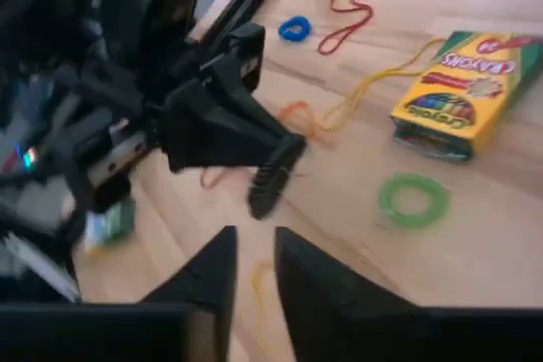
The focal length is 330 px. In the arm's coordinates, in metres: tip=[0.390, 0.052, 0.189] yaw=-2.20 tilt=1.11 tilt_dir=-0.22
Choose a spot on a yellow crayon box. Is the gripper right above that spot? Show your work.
Yellow crayon box: at (488, 64)
Spot straight below the gripper: (416, 327)
Error right in the image ≈ 0.116 m
Error up in the image ≈ 0.180 m
Image right, in the arm's axes = (cos(yaw), sin(yaw)) = (cos(-2.20), sin(-2.20)) = (-0.589, -0.808)
Image up, in the arm's axes = (-sin(yaw), cos(yaw)) = (0.808, -0.589)
Move = error right * image right + error up * image up = 0.116 * (-0.589, -0.808) + 0.180 * (0.808, -0.589) = (0.077, -0.200) m
New position = tip + move = (0.390, 0.052) + (0.077, -0.200) = (0.467, -0.148) m
Length of the move = sqrt(0.077^2 + (-0.200)^2) = 0.214 m
Lined up (within 0.02 m)? 0.214 >= 0.02, so no
